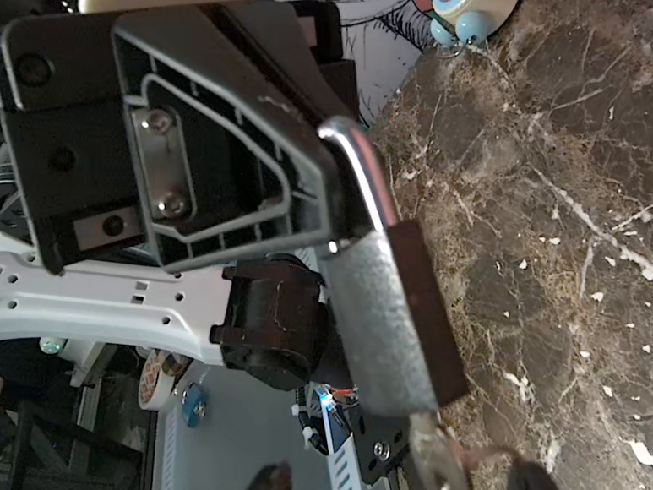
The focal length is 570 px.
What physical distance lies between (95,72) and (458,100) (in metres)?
0.46

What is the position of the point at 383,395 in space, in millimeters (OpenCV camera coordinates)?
(10, 24, 101)

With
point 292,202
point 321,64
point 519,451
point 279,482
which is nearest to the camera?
point 279,482

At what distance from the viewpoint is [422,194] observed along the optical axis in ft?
1.82

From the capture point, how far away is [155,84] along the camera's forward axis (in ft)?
0.46

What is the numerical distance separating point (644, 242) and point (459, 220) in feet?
0.58

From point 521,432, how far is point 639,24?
0.942 feet

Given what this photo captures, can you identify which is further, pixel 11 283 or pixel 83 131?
pixel 11 283

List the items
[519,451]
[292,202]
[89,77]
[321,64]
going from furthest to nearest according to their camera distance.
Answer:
[519,451]
[321,64]
[89,77]
[292,202]

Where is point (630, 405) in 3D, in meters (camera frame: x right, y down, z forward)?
(0.176, 0.085, 0.321)

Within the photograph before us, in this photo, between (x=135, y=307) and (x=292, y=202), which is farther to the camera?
(x=135, y=307)

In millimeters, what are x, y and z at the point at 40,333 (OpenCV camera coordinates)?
(-208, 57, 460)

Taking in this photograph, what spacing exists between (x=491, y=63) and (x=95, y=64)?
17.72 inches

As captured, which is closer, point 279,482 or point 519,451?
point 279,482

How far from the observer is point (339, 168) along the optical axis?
10.3cm

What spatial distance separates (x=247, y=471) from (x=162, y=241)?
56.7 cm

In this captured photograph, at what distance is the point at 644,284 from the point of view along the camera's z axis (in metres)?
0.33

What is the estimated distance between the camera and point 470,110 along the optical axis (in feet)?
1.74

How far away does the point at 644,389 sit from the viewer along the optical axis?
317 mm

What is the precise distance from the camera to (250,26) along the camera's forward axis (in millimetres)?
141

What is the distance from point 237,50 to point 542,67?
1.324 feet

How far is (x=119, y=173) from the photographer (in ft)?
0.54

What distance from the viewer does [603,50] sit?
1.327 ft
